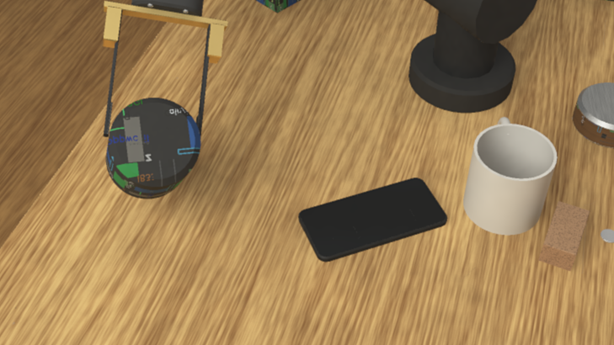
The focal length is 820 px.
1. Please estimate how far the can at (x=612, y=115) lies from the phone at (x=371, y=219). Report lengths in mm.
312 millimetres
2. From the camera's viewpoint, is point (x=532, y=149) closer in than the jar at (x=152, y=147)?
no
3. What's the spatial distance between point (x=346, y=60) and the mug at (x=502, y=193), in mm?
331 millimetres
4. I'm trying to tell which is farther from the camera, point (x=346, y=60) or the phone at (x=371, y=219).
point (x=346, y=60)
5. Tell me how far into the scene point (x=613, y=108) sits, measured from the camera. Report lengths in mm.
948 millimetres
